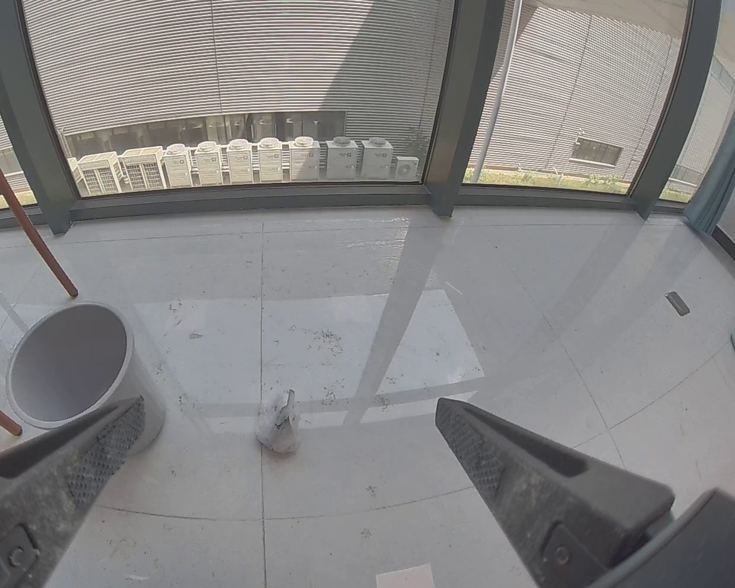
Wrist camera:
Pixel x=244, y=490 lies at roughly 18.7 in from the camera.
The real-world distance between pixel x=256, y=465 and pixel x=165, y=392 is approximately 9.8 in.
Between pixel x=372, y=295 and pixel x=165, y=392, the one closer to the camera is pixel x=165, y=392.
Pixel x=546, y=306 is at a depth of 34.8 in.
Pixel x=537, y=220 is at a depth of 47.5 in.
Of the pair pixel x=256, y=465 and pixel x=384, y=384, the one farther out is pixel x=384, y=384.
